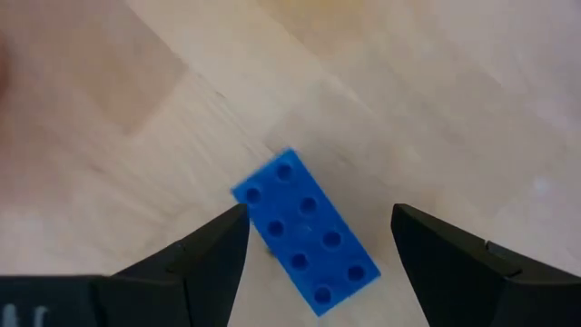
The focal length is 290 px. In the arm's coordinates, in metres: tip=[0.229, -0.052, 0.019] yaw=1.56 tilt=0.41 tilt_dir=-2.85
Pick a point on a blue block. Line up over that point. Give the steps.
Blue block: pixel (304, 231)
Going straight down, the gripper lands at: (320, 212)
Offset right in the picture: about -0.007 m
Offset up in the picture: about -0.007 m
Picture right, in the arm's axes = (cos(yaw), sin(yaw)) = (cos(1.56), sin(1.56)) = (0.011, 1.000)
Picture up, in the arm's axes = (-sin(yaw), cos(yaw)) = (-1.000, 0.011)
Move = offset right * picture right + offset up * picture up = -0.007 * (0.011, 1.000) + (-0.007) * (-1.000, 0.011) = (0.007, -0.007) m
Goal = tip + move = (0.229, -0.052) + (0.007, -0.007) = (0.236, -0.059) m
Length of the move = sqrt(0.007^2 + (-0.007)^2) = 0.010 m
Already lined up (within 0.02 m)? 0.010 < 0.02, so yes
